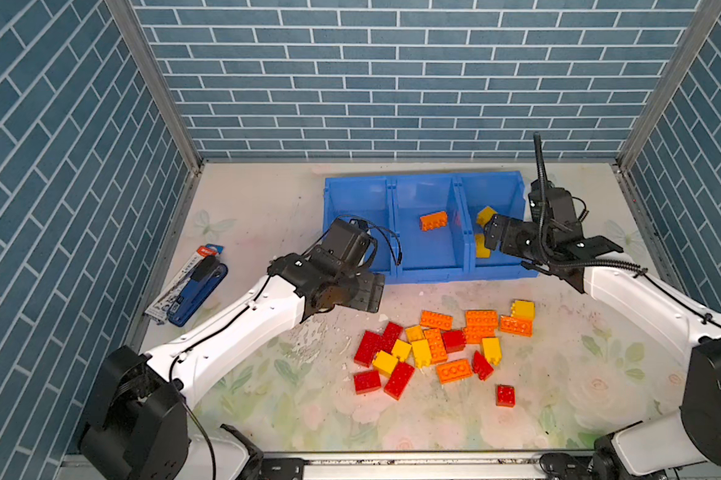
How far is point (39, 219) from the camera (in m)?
0.721
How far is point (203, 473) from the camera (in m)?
0.575
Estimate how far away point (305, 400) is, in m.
0.850
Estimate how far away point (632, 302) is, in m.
0.558
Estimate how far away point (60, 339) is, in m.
0.769
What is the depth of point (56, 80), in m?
0.766
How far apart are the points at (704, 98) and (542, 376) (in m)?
0.685
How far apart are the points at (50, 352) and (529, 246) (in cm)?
81.5
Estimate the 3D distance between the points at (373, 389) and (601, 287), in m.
0.465
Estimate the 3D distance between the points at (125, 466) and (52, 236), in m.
0.498
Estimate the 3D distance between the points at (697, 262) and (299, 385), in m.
0.888
